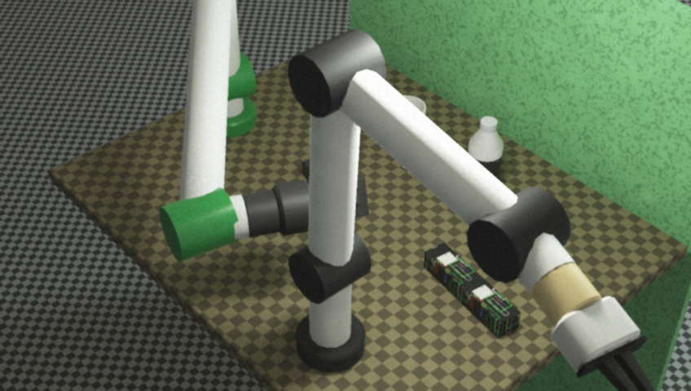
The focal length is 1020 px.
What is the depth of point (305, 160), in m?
1.936
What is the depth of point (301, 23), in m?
3.842
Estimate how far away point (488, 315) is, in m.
1.639
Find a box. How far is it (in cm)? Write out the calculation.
Location: (472, 290)
Endpoints: (429, 249), (513, 329)
Apparent size = sqrt((513 - 429)^2 + (329 - 249)^2) = 116 px
Real size ≈ 20.3 cm
Depth = focal length * real size / apparent size = 1020 * 20.3 / 116 = 178.5 cm
